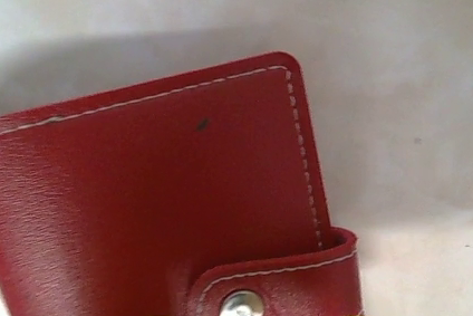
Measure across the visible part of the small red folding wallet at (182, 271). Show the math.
Real size ≈ 7.7 cm
Opposite edges: (10, 311), (352, 233)
Apparent size = √((352 − 10)² + (311 − 233)²) = 351 px
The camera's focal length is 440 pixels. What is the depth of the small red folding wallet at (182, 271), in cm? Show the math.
Distance = focal length × real size / apparent size = 440 × 7.7 / 351 = 9.7 cm
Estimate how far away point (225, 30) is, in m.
0.101
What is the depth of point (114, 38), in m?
0.099
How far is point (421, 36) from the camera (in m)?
0.107
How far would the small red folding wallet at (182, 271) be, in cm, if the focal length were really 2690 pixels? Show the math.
Distance = focal length × real size / apparent size = 2690 × 7.7 / 351 = 59.0 cm
